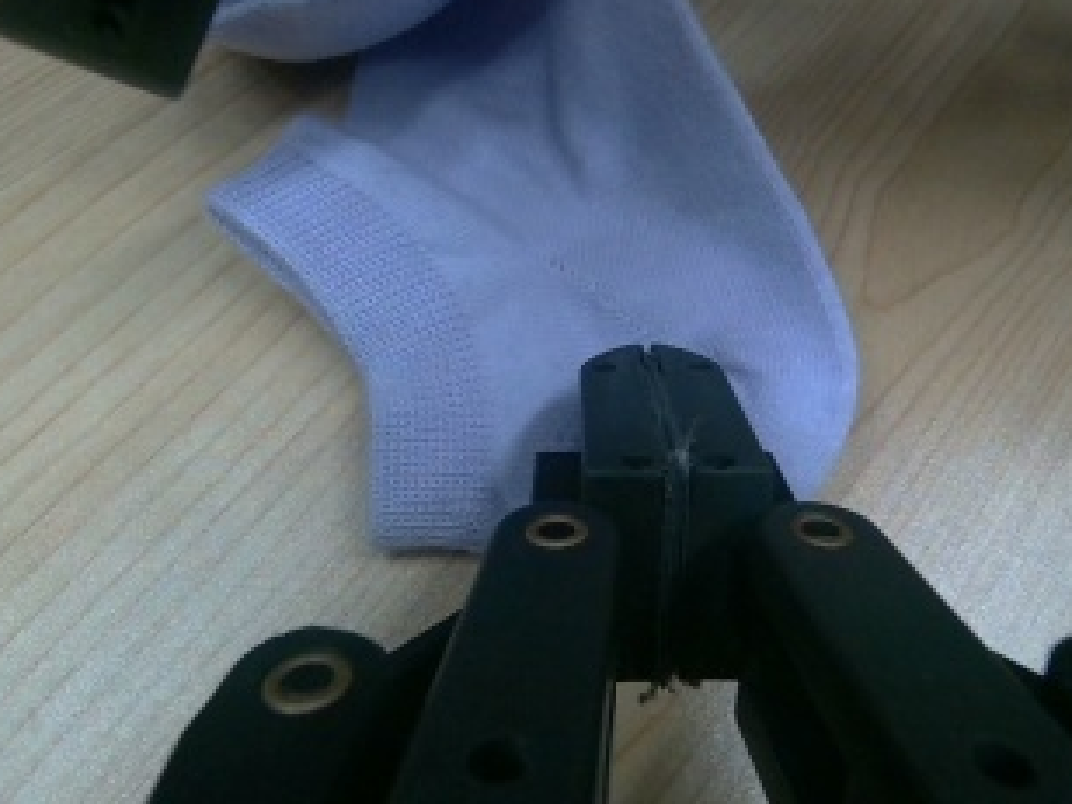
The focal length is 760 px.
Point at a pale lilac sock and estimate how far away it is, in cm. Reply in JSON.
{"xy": [534, 214], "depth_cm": 11.9}
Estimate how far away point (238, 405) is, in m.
0.12
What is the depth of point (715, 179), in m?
0.12
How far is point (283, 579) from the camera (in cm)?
10.8
